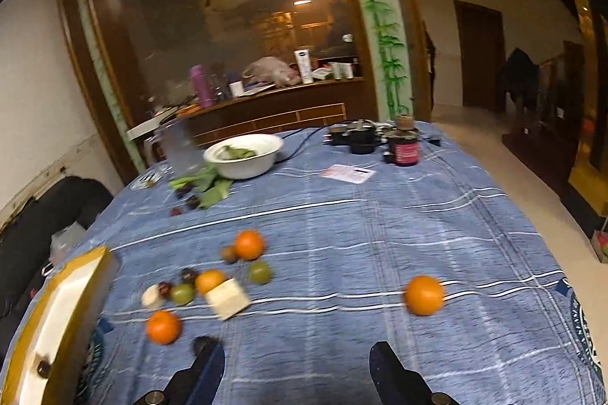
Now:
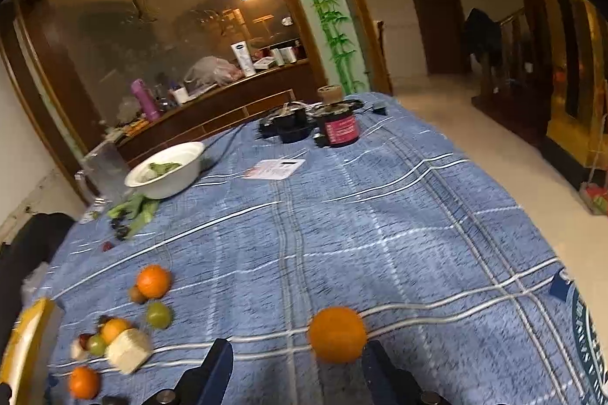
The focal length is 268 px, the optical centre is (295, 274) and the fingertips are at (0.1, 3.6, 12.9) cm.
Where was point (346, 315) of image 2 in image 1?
[433, 280]
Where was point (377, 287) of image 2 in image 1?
[444, 270]
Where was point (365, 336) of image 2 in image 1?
[442, 299]
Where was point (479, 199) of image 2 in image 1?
[511, 223]
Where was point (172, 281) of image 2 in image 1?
[265, 247]
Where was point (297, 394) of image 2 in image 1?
[393, 336]
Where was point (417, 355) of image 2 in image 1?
[474, 312]
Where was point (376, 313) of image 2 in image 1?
[447, 285]
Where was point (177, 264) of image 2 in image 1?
[268, 234]
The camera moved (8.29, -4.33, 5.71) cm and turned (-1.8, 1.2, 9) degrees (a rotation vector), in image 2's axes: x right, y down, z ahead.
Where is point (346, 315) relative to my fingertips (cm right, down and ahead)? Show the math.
Same point in image 1: (433, 280)
Lens distortion: too large to triangulate
Estimated depth ≈ 15.3 cm
Right of the camera = (x - centre x) · depth / focal length = (346 - 295) · 15.3 / 268 = 2.9 cm
Down from the camera = (y - centre y) · depth / focal length = (315 - 274) · 15.3 / 268 = 2.3 cm
From the fingertips = (right, down, depth) - fingertips = (2.9, 2.3, 15.3) - (0.1, 3.6, 12.9) = (2.8, -1.3, 2.4) cm
Would the fingertips close on that exact spot? no
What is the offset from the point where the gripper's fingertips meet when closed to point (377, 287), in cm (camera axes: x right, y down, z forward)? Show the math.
Same point in image 1: (444, 270)
Lens distortion: too large to triangulate
Estimated depth ≈ 18.5 cm
Right of the camera = (x - centre x) · depth / focal length = (377 - 295) · 18.5 / 268 = 5.7 cm
Down from the camera = (y - centre y) · depth / focal length = (287 - 274) · 18.5 / 268 = 0.9 cm
From the fingertips = (right, down, depth) - fingertips = (5.7, 0.9, 18.5) - (0.1, 3.6, 12.9) = (5.6, -2.7, 5.6) cm
Would the fingertips close on that exact spot? no
